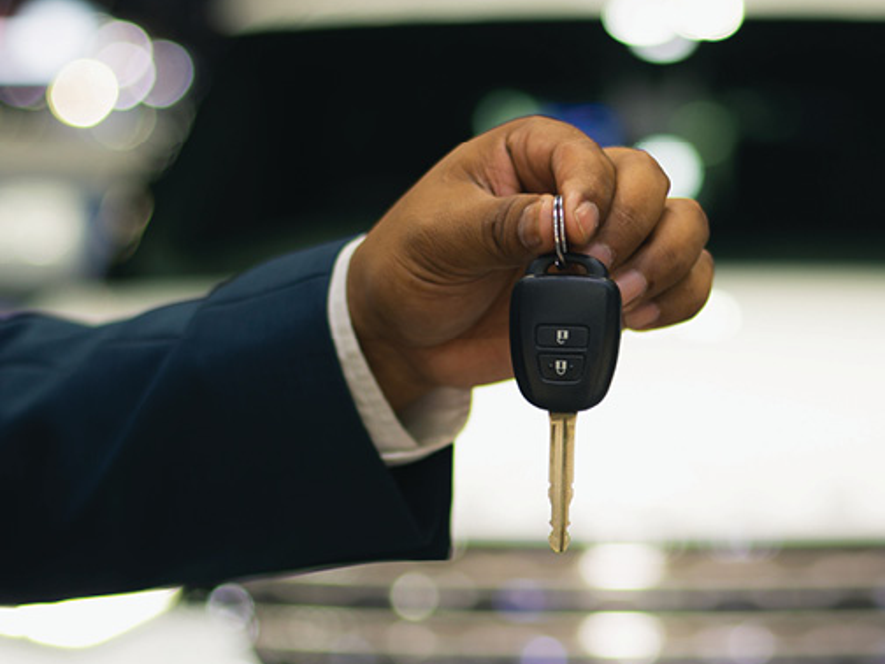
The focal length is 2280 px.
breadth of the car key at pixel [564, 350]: 3.1 centimetres.
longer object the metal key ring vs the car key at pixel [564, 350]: The car key.
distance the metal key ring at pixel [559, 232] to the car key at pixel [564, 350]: 4.2 centimetres.
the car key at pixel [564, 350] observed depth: 67.3 centimetres.
